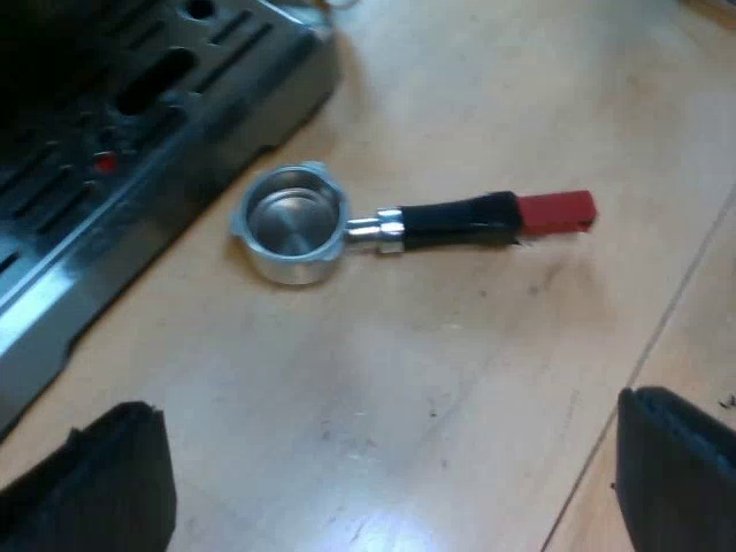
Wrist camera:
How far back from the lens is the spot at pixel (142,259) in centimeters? about 36 cm
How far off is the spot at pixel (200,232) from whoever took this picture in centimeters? about 40 cm
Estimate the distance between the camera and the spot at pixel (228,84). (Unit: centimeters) about 38 cm
